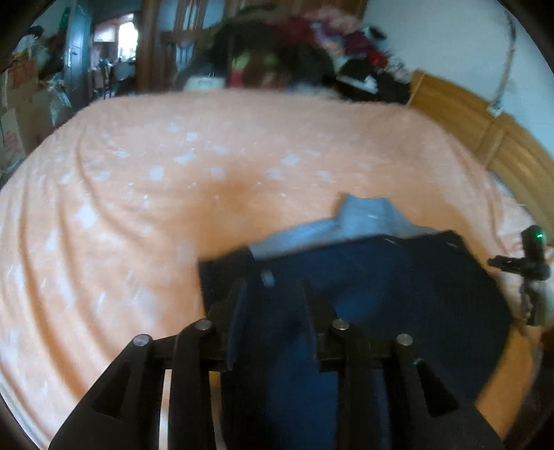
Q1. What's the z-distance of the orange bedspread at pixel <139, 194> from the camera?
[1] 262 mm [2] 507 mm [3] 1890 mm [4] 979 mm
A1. 1

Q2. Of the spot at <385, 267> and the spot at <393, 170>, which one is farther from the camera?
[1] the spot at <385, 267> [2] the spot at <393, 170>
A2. 2

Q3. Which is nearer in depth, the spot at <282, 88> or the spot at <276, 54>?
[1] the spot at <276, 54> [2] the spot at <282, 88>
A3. 1

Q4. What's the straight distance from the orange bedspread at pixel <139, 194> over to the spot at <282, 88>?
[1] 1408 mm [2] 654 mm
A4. 1

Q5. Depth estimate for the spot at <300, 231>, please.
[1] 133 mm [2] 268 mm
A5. 2

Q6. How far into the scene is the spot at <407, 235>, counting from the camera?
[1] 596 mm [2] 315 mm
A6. 2

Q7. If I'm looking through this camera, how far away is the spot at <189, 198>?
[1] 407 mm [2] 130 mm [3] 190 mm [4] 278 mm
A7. 4

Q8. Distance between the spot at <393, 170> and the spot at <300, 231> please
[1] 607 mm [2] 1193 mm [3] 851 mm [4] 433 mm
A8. 4

